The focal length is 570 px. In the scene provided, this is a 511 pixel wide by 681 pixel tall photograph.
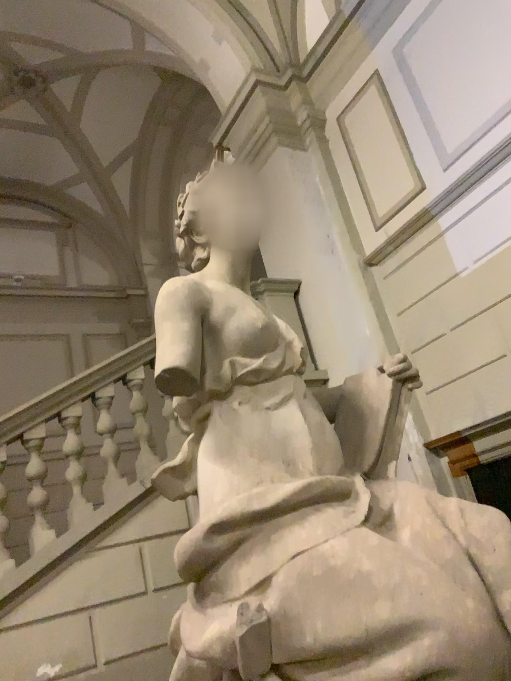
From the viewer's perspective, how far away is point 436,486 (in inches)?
165

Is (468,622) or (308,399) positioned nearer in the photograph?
(468,622)

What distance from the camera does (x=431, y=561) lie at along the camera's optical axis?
5.83ft

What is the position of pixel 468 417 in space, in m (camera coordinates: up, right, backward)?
(-0.60, 1.52, -4.03)

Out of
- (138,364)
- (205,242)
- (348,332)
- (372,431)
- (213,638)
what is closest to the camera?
(213,638)

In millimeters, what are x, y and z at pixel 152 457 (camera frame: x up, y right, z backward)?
(-833, -687, -3812)

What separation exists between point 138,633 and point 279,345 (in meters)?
2.02

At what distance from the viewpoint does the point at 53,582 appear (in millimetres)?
3121

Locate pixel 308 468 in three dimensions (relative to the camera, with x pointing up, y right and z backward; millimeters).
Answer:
(-503, 203, -2119)

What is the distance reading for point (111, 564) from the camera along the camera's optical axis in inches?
130

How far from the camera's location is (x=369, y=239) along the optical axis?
4902mm

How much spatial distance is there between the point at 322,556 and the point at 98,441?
233 cm

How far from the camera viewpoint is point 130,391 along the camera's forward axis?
3982 mm

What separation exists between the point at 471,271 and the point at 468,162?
2.54 ft

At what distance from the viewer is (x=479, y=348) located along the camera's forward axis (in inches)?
155

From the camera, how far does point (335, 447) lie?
2.31 meters

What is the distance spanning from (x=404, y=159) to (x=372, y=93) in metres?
0.74

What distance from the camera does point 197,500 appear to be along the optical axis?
6.75 ft

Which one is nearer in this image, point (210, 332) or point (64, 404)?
point (210, 332)

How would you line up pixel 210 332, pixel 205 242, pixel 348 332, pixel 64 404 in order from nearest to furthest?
pixel 210 332, pixel 205 242, pixel 64 404, pixel 348 332

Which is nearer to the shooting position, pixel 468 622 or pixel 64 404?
pixel 468 622

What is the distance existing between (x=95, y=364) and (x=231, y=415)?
193 cm

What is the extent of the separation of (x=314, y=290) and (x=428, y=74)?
6.17ft
